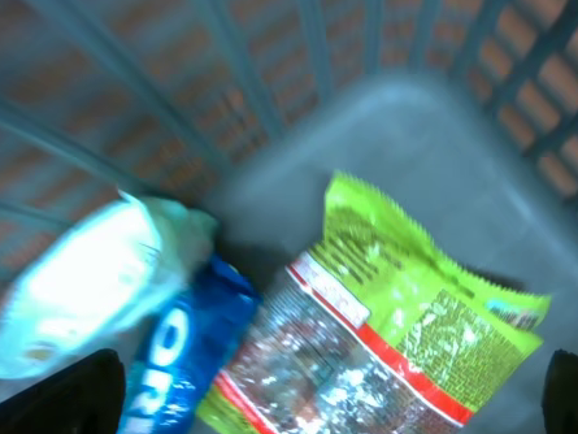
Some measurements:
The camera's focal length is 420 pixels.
Tell the distance of the fingers tips to the grey basket at (203, 96). Give it in cm. 12.3
The blue packet at (188, 347): how far in front of the fingers, along the direction the hand points? Give it in cm. 9.3
Test item: indicate whether the blue packet at (188, 347) is located left or right of the gripper. left
